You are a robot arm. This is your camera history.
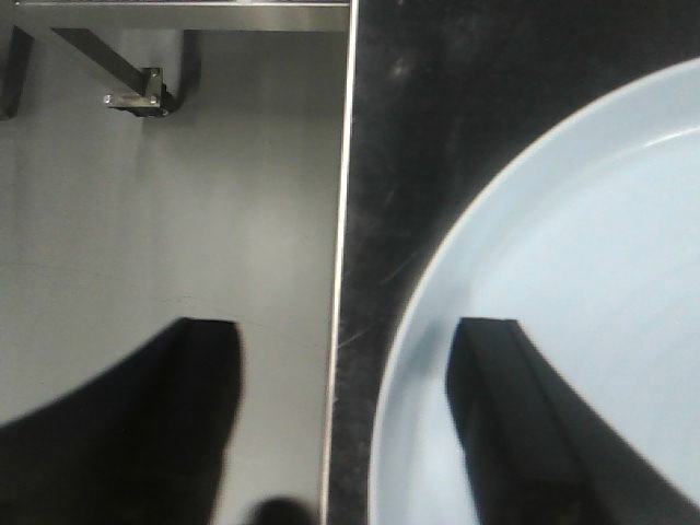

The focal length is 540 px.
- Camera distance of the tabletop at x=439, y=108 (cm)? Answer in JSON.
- {"value_cm": 14.1}
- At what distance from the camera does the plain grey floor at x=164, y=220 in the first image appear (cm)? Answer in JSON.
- {"value_cm": 102.6}
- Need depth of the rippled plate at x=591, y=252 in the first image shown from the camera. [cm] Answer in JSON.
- {"value_cm": 13.8}
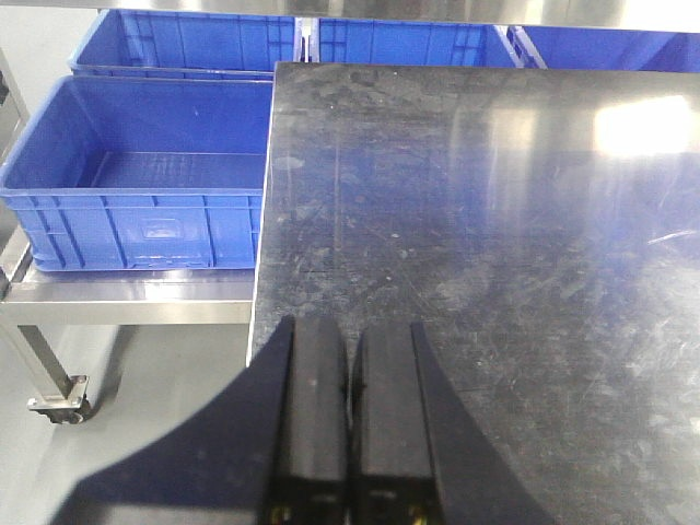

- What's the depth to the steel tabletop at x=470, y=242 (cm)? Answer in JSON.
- {"value_cm": 38.2}
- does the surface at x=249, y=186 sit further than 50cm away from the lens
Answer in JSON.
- {"value": true}
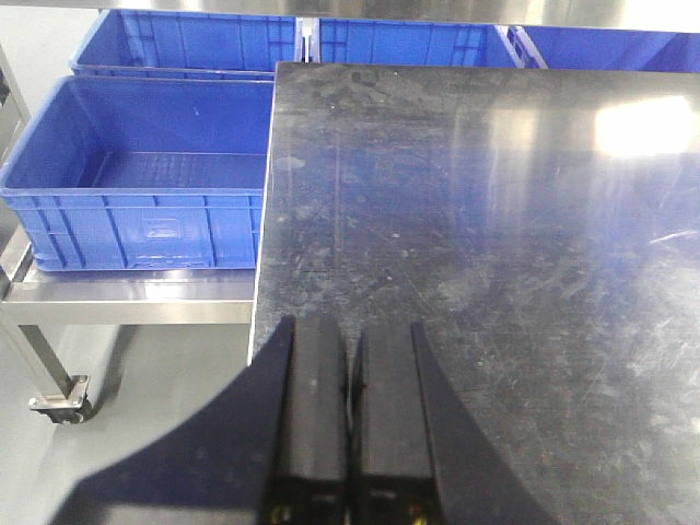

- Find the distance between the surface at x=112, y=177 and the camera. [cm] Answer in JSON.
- {"value_cm": 105.2}
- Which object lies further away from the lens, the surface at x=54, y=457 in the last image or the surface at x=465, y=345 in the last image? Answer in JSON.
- {"value": "surface at x=54, y=457 in the last image"}
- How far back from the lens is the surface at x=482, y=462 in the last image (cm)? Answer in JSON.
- {"value_cm": 7.5}
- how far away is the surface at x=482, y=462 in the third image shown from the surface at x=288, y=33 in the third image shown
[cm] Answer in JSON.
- {"value_cm": 136.4}
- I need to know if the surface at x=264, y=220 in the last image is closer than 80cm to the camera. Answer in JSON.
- {"value": true}
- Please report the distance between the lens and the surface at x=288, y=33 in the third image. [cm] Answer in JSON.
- {"value_cm": 132.8}
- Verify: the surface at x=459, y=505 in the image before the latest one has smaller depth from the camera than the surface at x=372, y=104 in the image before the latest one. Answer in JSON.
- {"value": true}
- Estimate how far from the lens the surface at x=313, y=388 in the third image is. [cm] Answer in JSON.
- {"value_cm": 9.3}
